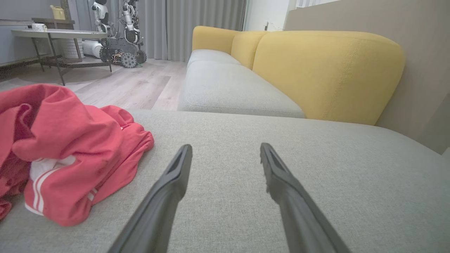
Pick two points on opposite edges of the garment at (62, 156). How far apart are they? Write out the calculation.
Real span ≈ 14.0 cm
Opposite edges: (41, 214), (82, 104)
Apparent span = √((82 − 41)² + (214 − 104)²) = 117 px
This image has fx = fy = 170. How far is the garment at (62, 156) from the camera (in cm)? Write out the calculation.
Depth = focal length × real span / apparent span = 170 × 14.0 / 117 = 20.3 cm
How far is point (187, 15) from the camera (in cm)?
316.0
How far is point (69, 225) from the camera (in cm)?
19.2
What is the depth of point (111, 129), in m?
0.238
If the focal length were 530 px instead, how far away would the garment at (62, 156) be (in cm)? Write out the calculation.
Depth = focal length × real span / apparent span = 530 × 14.0 / 117 = 63.4 cm
